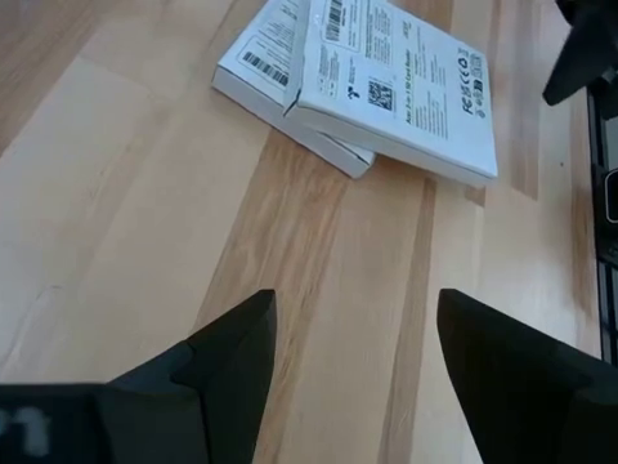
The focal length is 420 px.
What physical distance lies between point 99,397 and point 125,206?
142 mm

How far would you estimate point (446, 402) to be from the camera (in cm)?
19.1

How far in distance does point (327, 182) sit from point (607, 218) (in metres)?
0.20

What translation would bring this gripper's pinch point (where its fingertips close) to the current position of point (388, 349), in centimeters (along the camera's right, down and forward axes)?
(2.2, 3.4, 8.0)

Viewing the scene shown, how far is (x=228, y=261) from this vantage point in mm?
175

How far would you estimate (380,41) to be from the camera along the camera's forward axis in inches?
8.19

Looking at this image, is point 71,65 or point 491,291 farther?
point 491,291

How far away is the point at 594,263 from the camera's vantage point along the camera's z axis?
0.887 ft

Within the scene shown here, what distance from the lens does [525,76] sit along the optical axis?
12.33 inches

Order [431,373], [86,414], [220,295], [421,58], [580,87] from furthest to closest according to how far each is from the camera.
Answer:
[580,87] > [421,58] > [431,373] > [220,295] > [86,414]

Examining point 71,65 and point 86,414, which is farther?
point 71,65

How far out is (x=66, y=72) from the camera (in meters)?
0.18

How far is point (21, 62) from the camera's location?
0.17 metres

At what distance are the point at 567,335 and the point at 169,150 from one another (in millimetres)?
239

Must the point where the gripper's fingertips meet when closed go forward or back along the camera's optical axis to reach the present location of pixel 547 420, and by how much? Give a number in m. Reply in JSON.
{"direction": "back", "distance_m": 0.047}

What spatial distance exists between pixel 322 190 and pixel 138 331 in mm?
103

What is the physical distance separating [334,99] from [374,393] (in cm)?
12.9

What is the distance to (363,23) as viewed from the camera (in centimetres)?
20.8

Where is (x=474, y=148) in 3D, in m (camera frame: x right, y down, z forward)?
(0.087, -0.044, 0.217)

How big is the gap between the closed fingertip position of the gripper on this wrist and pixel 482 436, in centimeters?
4.0

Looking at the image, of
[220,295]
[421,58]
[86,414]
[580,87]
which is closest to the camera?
[86,414]

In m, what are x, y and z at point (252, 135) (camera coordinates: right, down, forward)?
(-0.026, -0.046, 0.200)

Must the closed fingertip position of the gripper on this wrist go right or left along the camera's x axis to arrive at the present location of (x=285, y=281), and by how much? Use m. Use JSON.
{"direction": "left", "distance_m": 0.024}

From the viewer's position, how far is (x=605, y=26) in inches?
9.03

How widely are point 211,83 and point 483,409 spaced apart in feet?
0.59

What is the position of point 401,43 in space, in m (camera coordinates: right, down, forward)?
(0.048, -0.098, 0.214)

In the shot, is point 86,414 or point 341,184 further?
point 341,184
